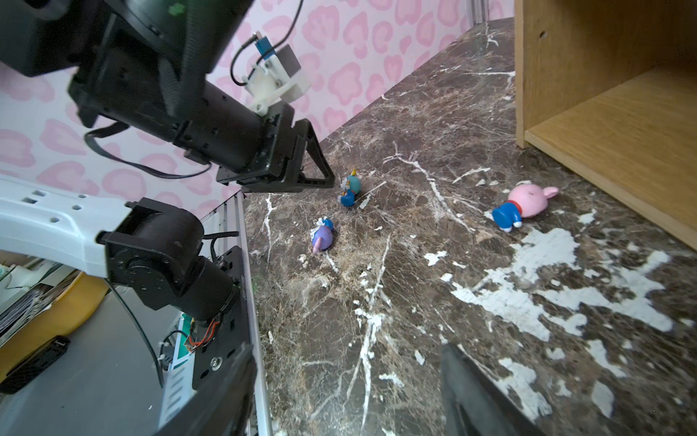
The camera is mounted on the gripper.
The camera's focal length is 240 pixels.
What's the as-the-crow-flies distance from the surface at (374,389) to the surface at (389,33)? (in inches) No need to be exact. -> 26 in
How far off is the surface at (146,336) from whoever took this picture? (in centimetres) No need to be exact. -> 38 cm
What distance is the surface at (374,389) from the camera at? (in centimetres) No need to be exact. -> 19 cm
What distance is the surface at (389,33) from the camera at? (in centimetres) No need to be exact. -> 58 cm
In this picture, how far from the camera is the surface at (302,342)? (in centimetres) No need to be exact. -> 25 cm
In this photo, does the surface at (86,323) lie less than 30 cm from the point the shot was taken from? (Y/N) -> N
